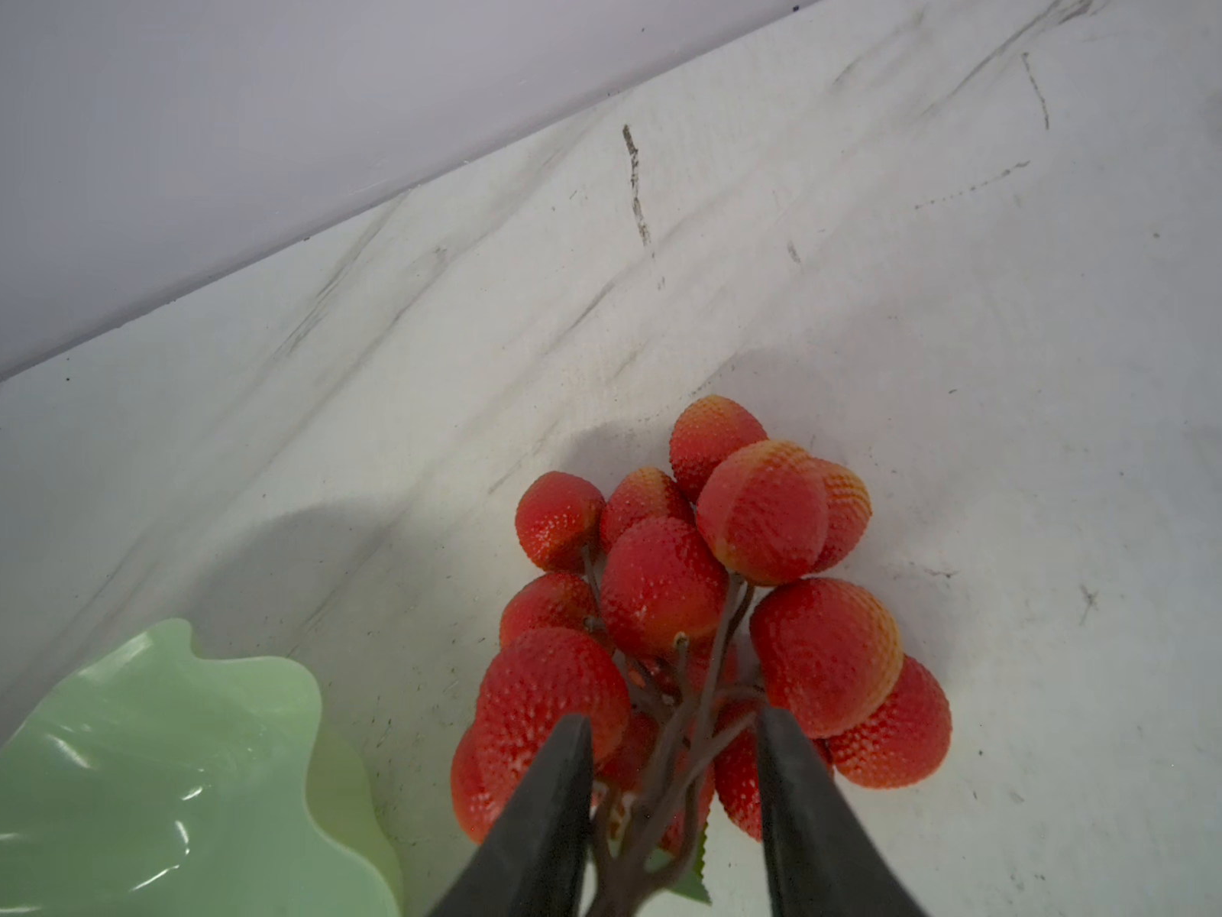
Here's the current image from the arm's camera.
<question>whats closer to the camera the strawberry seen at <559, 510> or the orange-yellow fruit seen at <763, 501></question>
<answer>orange-yellow fruit</answer>
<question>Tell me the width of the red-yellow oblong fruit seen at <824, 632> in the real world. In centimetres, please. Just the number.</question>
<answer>3.7</answer>
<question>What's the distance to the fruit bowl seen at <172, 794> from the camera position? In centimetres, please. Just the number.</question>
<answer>23.2</answer>
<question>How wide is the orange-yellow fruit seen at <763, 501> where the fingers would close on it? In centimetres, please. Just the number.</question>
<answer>3.5</answer>
